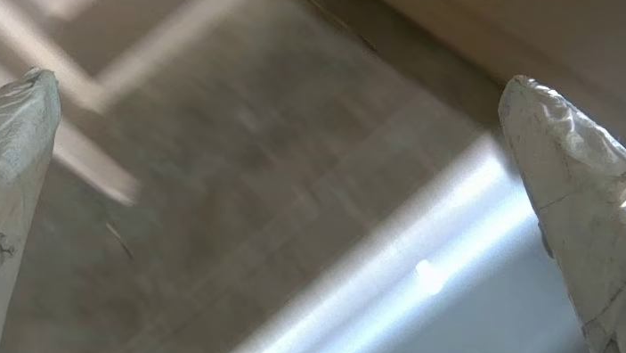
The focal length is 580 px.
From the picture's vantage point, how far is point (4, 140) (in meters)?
0.090

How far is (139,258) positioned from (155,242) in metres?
0.021

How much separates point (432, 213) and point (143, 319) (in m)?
0.258

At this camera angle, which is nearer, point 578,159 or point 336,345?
point 578,159

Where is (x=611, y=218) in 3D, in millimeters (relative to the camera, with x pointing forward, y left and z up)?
(89, -42, -6)

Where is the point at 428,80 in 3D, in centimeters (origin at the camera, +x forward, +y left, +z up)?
(50.8, -9.7, 8.3)

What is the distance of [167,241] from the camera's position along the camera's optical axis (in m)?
0.520

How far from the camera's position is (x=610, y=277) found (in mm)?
90

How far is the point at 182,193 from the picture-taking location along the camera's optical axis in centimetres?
53.8

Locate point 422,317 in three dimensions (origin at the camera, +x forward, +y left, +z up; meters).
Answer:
(0.528, -0.092, -0.122)

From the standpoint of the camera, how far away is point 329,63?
1.799 feet

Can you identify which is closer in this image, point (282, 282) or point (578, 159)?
point (578, 159)

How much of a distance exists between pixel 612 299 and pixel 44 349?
20.83 inches

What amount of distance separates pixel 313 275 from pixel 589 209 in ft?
1.246

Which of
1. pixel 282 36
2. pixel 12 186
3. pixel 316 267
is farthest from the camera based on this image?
pixel 282 36

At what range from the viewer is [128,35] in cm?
48.5

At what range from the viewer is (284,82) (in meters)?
0.556

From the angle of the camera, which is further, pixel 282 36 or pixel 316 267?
pixel 282 36

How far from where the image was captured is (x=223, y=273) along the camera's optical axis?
48.8 centimetres

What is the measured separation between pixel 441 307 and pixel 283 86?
24.6 cm

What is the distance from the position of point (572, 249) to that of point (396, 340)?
1.491ft

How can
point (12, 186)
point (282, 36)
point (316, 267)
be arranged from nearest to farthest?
point (12, 186) < point (316, 267) < point (282, 36)

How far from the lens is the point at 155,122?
590 millimetres
